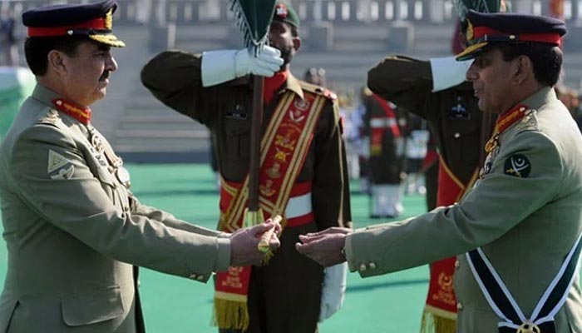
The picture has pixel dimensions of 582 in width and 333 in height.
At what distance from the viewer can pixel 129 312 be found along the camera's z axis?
754 cm

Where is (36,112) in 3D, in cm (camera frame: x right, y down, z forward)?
(-77, -16, 725)

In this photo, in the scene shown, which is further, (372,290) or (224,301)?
(372,290)

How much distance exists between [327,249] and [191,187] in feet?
90.3

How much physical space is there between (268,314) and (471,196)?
3059 millimetres

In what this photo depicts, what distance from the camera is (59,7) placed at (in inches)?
290

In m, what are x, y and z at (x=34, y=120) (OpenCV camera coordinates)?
(-0.77, -0.14, 7.16)

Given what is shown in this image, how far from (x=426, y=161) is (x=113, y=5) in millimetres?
17233

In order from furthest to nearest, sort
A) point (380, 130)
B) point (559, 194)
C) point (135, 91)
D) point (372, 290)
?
point (135, 91), point (380, 130), point (372, 290), point (559, 194)

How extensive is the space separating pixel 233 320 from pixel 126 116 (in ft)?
164

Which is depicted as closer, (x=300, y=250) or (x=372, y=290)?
(x=300, y=250)

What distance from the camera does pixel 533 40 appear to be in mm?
7238

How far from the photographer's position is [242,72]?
9.82 m

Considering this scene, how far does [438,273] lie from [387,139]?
630 inches

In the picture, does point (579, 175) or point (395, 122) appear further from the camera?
point (395, 122)

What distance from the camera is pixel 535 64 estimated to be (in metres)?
7.27

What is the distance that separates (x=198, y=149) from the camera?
2211 inches

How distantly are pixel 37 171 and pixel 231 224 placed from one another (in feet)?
10.8

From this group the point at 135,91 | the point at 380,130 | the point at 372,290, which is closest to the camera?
the point at 372,290

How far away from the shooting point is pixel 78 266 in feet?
23.6

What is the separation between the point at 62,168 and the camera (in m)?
6.98

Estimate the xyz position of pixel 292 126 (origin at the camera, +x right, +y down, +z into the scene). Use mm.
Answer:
(5, -172, 10219)

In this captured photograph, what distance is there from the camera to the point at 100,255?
288 inches
